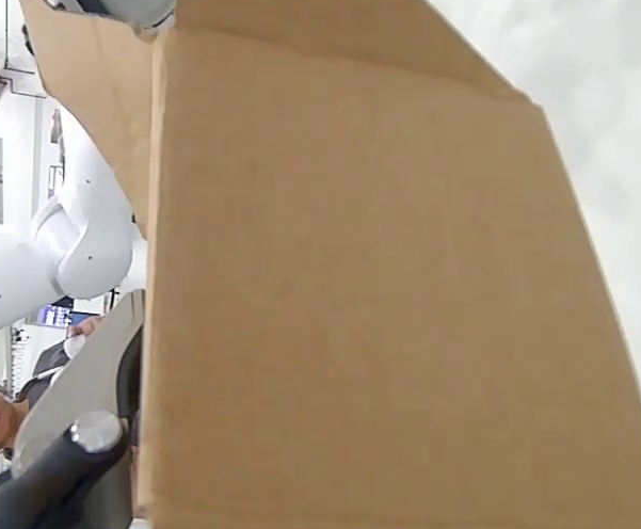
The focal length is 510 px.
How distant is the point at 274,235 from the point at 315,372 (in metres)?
0.02

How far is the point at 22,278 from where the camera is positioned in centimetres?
49.3

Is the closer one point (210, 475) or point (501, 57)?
point (210, 475)

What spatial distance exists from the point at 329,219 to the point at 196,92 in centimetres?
3.0

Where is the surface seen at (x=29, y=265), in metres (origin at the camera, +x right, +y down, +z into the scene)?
(-0.316, -0.002, 0.496)

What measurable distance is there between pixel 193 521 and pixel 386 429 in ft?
0.09

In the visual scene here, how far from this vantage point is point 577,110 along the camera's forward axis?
34.7cm

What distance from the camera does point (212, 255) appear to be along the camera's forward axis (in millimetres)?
69

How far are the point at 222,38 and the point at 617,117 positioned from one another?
300 mm

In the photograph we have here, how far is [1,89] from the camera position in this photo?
19.200 ft

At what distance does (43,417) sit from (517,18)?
41.4cm

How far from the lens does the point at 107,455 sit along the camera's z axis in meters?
0.07

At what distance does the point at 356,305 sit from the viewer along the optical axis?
75 mm

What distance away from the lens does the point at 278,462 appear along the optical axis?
0.06 metres

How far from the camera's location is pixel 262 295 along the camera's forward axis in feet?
0.23

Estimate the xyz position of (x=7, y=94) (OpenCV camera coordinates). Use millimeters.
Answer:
(-4014, -2281, 5837)

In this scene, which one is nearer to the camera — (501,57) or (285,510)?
(285,510)

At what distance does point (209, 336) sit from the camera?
0.211 ft

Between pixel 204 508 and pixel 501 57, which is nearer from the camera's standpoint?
pixel 204 508

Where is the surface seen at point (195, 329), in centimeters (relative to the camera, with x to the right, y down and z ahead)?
(-1.6, 0.8, 6.4)
